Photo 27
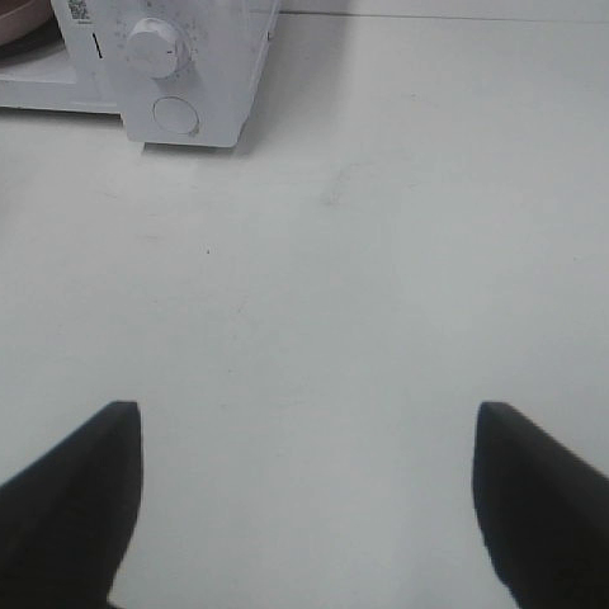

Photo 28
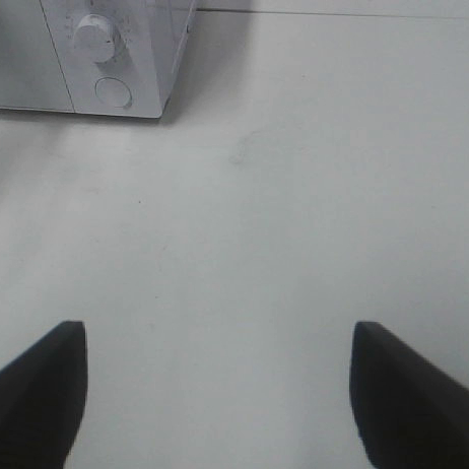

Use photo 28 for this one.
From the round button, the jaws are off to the right as seen in the photo.
